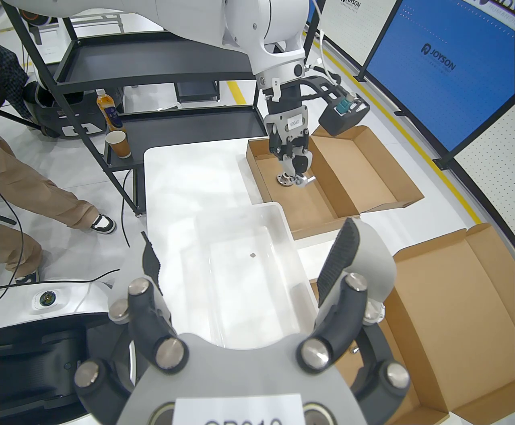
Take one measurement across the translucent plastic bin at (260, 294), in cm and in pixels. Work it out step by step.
Real size: about 21.3 cm
Opposite edges: (204, 284), (303, 268)
Size in the image = sqrt((303 - 204)^2 + (284 - 268)^2) = 100 px
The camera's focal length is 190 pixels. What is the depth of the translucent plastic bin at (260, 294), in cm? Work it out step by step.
Depth = focal length * real size / size in the image = 190 * 21.3 / 100 = 40.5 cm
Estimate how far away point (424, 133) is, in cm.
164.5
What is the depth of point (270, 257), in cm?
46.9
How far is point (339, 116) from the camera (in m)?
0.250
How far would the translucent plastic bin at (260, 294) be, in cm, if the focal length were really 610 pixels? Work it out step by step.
Depth = focal length * real size / size in the image = 610 * 21.3 / 100 = 129.9 cm
